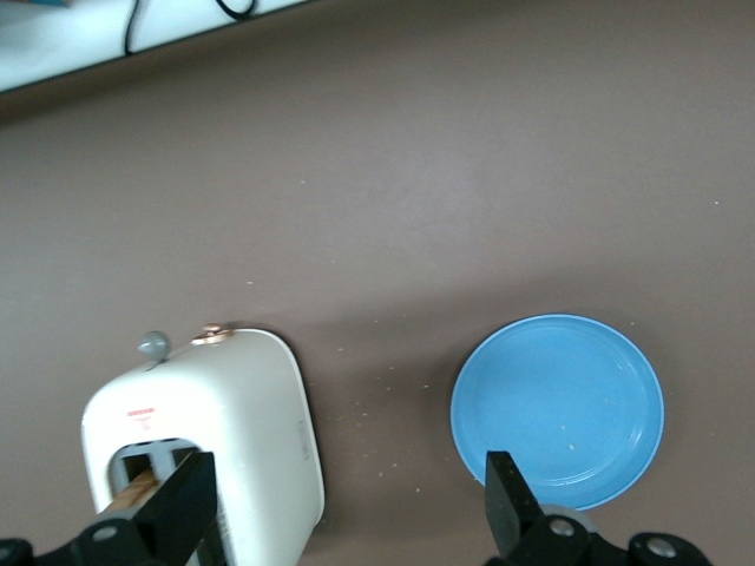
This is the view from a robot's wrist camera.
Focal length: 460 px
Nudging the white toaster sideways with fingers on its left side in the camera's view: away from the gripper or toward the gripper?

toward the gripper

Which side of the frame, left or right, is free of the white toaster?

right

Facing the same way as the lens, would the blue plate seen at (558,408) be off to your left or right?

right

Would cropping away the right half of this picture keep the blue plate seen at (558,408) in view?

no

